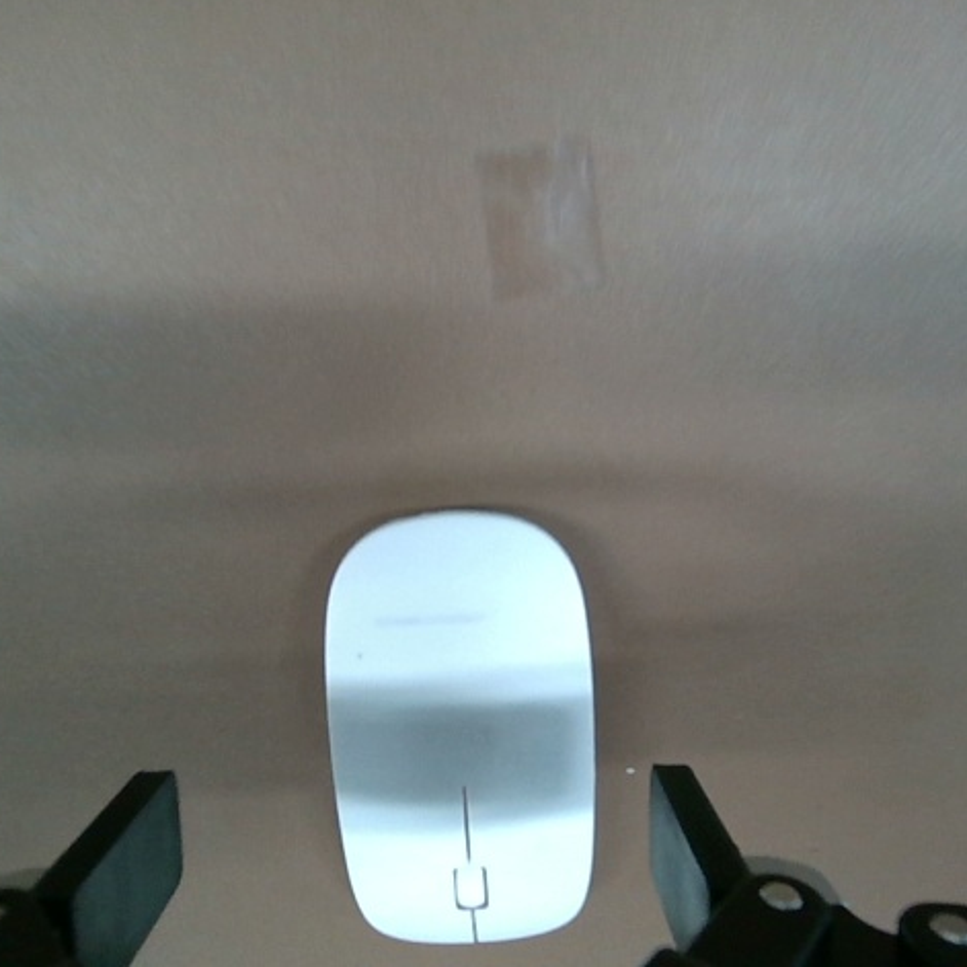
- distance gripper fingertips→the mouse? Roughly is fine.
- 1 inch.
